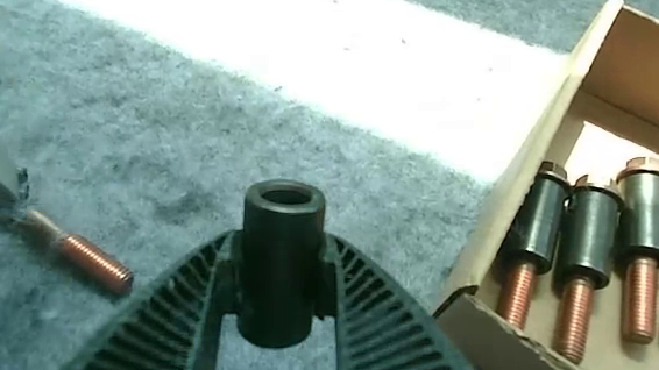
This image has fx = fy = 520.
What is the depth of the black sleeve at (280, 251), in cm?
12.4
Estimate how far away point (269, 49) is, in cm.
25.9
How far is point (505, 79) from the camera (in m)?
0.258
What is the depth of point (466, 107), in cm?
24.7
